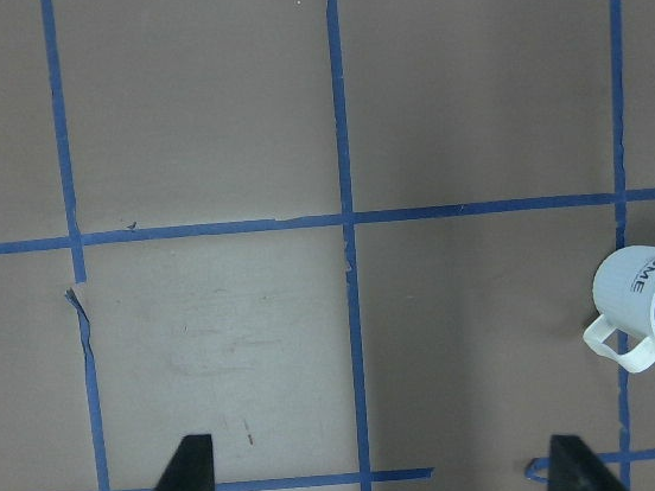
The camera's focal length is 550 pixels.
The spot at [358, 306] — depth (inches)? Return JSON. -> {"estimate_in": 19.2}
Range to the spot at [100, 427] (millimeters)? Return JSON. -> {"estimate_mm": 500}
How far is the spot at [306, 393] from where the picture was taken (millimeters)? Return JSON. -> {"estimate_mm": 496}
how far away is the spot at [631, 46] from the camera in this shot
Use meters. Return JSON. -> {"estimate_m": 0.469}
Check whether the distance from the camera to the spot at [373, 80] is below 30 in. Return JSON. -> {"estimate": true}
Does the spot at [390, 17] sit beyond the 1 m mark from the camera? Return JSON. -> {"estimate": false}
